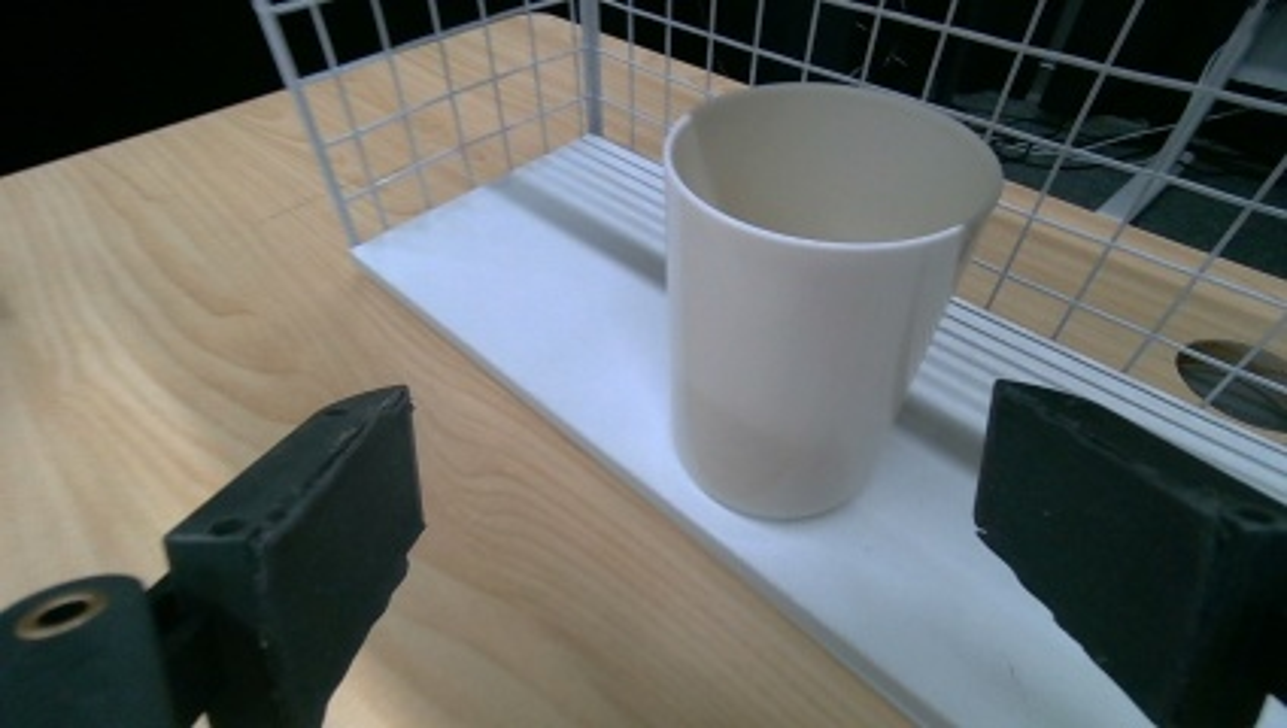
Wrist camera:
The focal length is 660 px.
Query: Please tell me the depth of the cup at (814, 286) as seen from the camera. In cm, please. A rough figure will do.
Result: 13 centimetres, roughly.
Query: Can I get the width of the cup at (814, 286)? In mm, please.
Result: The cup at (814, 286): about 60 millimetres.
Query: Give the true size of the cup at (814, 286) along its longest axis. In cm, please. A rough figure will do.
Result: Somewhere around 12 centimetres.
